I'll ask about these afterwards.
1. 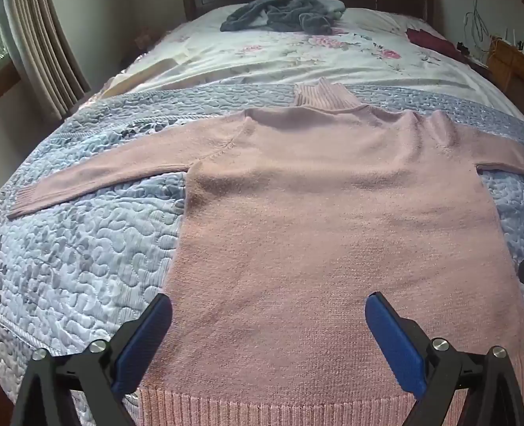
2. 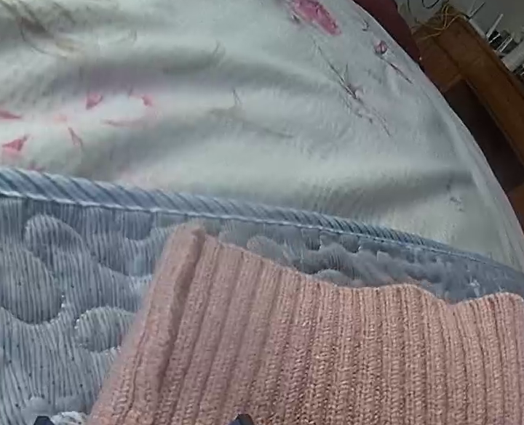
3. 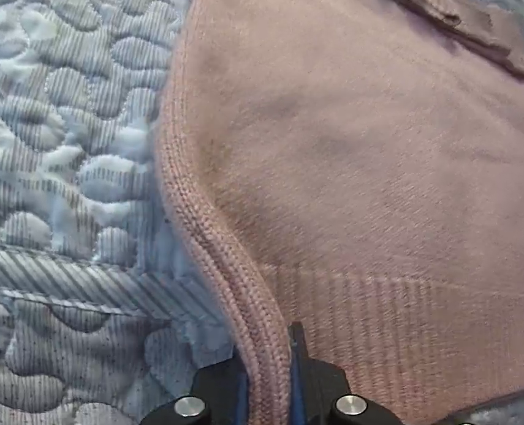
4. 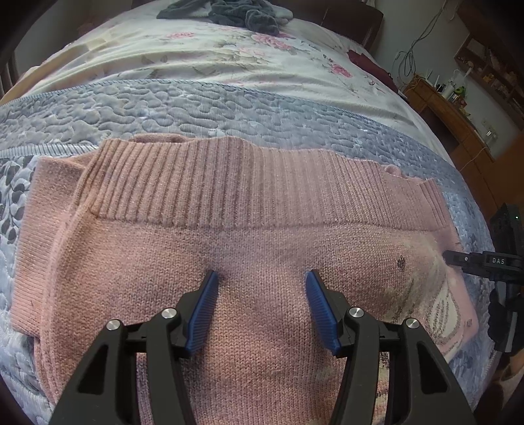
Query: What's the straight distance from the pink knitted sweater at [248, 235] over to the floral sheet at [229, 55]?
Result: Roughly 17.3 inches
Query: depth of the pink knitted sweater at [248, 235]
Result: Roughly 5.0 inches
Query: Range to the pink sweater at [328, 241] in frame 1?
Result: Roughly 9.8 inches
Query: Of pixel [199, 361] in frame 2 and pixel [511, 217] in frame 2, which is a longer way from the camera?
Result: Pixel [511, 217] in frame 2
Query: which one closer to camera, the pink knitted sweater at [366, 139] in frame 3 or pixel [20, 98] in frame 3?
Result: Pixel [20, 98] in frame 3
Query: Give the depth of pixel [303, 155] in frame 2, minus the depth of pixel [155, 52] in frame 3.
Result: 4.5 inches
